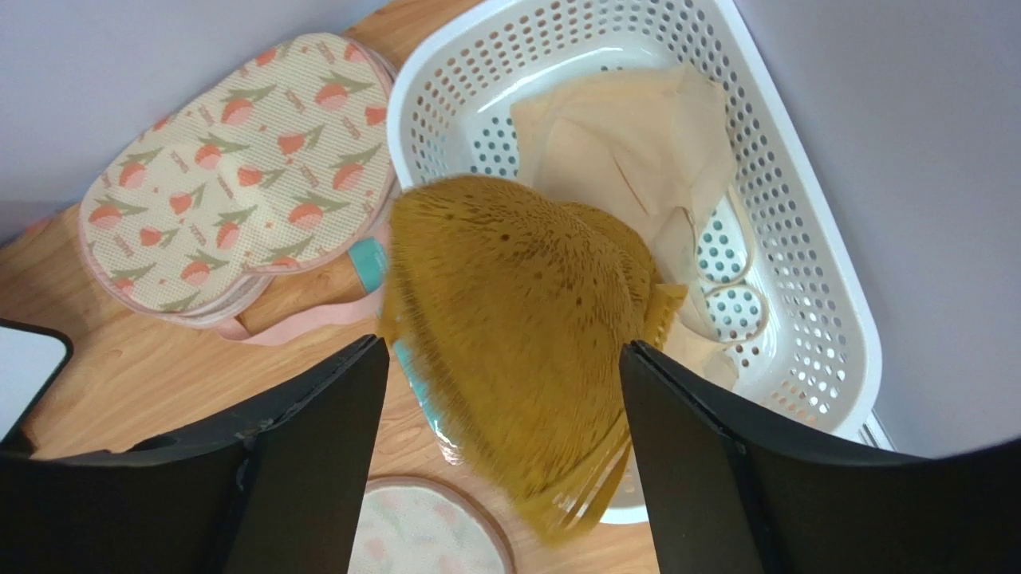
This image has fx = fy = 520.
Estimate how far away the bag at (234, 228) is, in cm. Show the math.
True size ≈ 24.7 cm
Endpoints: (218, 332), (262, 53)
Size in pixels = sqrt((262 - 218)^2 + (332 - 53)^2) = 282 px
Distance from the camera = focal length * true size / size in pixels = 520 * 24.7 / 282 = 45.5 cm
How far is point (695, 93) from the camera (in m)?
0.353
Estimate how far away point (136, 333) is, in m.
0.490
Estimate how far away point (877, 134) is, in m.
0.255
